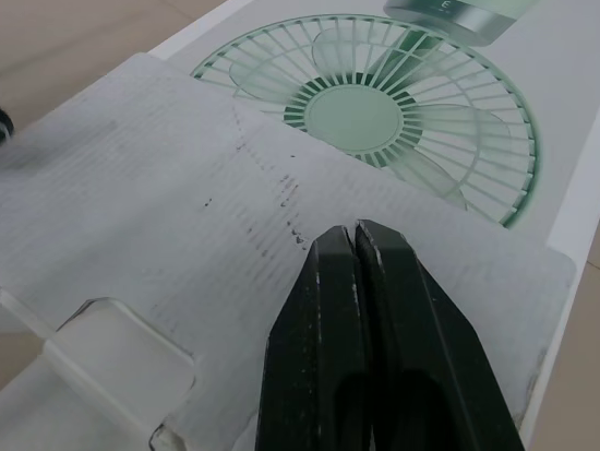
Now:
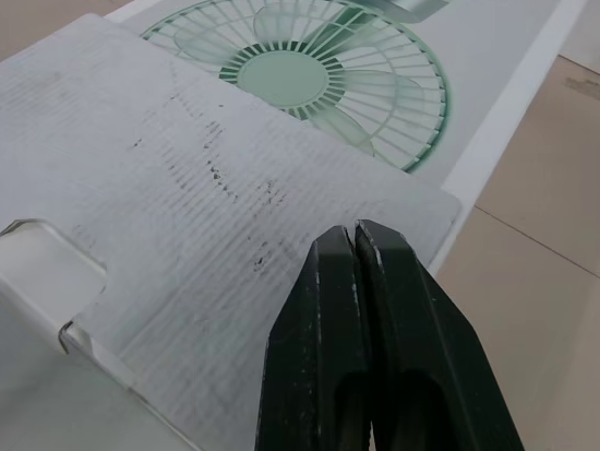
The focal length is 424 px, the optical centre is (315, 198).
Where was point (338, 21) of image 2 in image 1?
[402, 47]
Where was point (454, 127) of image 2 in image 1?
[548, 169]
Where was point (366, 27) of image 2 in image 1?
[432, 53]
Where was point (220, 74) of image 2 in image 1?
[285, 115]
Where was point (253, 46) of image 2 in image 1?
[315, 80]
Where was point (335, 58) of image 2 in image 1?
[406, 91]
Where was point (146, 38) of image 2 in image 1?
[200, 76]
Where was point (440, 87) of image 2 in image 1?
[524, 121]
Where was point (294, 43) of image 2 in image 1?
[358, 74]
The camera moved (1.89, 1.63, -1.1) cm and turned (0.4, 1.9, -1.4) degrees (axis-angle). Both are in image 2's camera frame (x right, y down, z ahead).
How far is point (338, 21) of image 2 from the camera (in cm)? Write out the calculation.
Same point in image 1: (402, 47)
Lens distortion: small
Corrected for the turn = (402, 47) rotated by (-0.4, -1.9, 1.4) degrees = (391, 53)
Disparity in x = 391 - 338 = 53 px
Pixels from centre = 391 - 315 = 76 px
Depth = (focal length × move right - pixels from centre × move ahead) / disparity = (424 × 1.89 - 76 × (-1.1)) / 53 = (801.36 - (-83.6)) / 53 = 884.96 / 53 = 16.7 cm
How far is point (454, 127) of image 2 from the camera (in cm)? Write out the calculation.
Same point in image 1: (548, 169)
Lens distortion: small
Corrected for the turn = (548, 169) rotated by (-0.4, -1.9, 1.4) degrees = (531, 178)
Disparity in x = 531 - 454 = 77 px
Pixels from centre = 531 - 315 = 216 px
Depth = (focal length × move right - pixels from centre × move ahead) / disparity = (424 × 1.89 - 216 × (-1.1)) / 77 = (801.36 - (-237.6)) / 77 = 1038.96 / 77 = 13.5 cm
